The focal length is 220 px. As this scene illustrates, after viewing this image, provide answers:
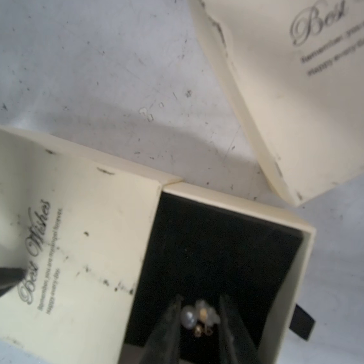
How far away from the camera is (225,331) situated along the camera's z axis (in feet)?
0.237

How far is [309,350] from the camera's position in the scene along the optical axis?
3.96 inches

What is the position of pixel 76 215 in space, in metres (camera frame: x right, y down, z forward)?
(-0.039, 0.012, 0.085)

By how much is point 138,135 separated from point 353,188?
0.347ft

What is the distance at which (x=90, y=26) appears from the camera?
115mm

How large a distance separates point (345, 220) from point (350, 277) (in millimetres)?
26

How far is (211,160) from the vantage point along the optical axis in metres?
0.105

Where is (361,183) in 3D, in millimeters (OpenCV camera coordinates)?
(83, 1, 93)

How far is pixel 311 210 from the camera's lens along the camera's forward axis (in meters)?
0.098

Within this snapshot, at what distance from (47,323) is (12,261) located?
0.027 metres

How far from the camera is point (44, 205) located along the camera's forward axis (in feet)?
0.287

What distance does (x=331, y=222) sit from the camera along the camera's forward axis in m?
0.096

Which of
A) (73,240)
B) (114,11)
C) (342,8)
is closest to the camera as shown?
(342,8)

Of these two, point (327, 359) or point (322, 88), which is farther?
point (327, 359)

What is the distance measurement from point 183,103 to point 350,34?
6.7 cm

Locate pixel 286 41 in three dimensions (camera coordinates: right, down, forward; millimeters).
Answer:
(33, -41, 65)

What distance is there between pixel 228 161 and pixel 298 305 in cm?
7.4

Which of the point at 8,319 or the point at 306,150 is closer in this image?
the point at 306,150

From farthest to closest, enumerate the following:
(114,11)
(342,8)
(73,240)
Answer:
(114,11) → (73,240) → (342,8)

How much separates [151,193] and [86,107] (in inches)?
2.69

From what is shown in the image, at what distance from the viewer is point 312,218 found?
0.098 m

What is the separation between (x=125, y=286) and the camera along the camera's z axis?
0.267 feet

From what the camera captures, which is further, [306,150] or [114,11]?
[114,11]
